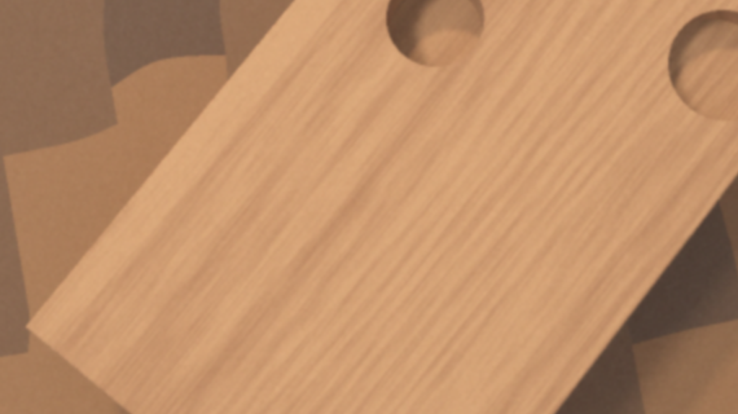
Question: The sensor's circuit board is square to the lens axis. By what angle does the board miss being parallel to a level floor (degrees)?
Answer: 6

